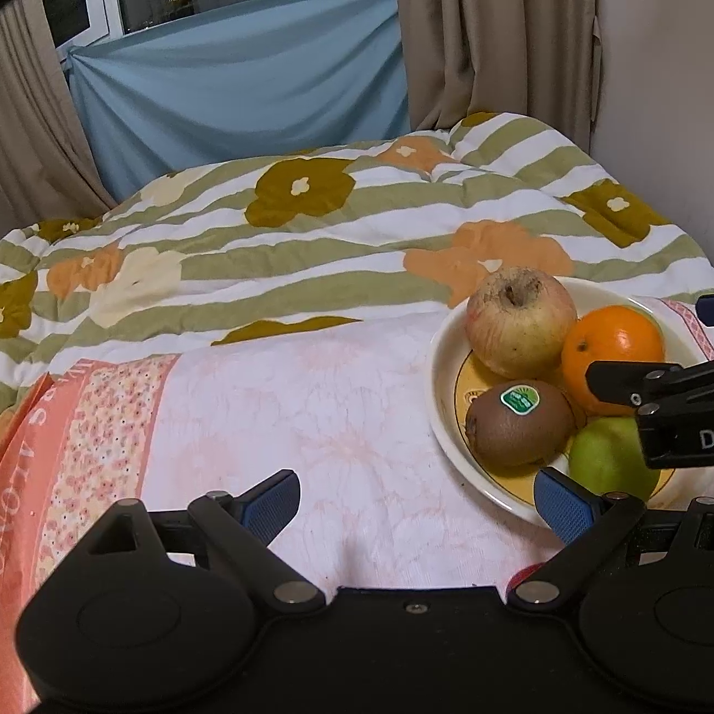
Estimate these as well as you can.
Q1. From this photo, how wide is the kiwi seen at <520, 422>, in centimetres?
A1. 6.0 cm

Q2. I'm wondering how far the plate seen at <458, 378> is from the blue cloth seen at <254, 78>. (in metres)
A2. 1.336 m

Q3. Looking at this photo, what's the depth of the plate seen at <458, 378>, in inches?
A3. 10.7 in

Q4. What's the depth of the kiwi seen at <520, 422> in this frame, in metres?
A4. 0.208 m

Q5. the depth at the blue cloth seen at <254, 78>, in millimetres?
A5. 983 mm

